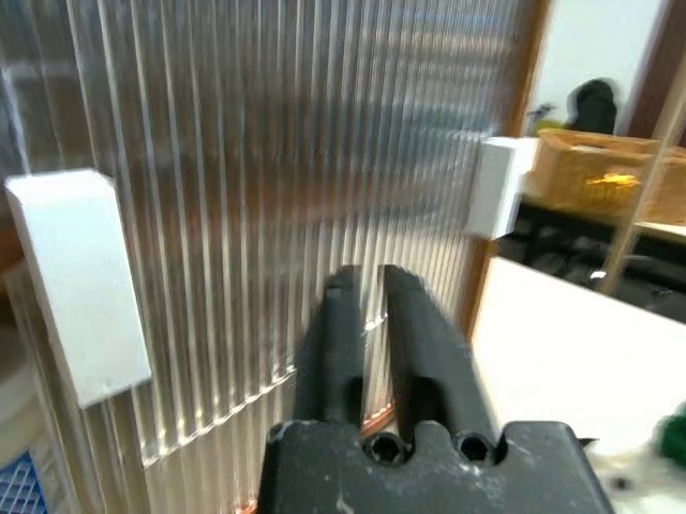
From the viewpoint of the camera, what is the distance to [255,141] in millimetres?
120

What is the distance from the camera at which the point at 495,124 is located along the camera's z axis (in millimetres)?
247

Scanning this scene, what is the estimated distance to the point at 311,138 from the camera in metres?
0.14

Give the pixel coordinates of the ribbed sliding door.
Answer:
[269, 162]

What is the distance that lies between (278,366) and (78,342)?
0.277 ft

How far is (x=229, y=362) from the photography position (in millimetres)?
152

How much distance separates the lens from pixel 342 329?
0.08 m

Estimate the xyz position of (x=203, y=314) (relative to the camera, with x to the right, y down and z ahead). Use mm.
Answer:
(-46, 18, 137)

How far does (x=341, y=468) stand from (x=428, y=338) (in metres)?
0.03

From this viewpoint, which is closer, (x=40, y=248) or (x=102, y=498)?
(x=40, y=248)

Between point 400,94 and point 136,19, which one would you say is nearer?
point 136,19

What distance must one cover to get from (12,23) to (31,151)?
0.03 m

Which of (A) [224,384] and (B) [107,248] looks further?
(A) [224,384]

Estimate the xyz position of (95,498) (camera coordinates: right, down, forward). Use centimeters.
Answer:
(-7.5, 7.3, 12.5)

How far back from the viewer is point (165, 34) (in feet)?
0.32

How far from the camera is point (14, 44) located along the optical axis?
8.0cm

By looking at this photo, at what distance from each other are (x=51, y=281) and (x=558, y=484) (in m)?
0.10

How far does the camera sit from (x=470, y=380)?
6.7 cm
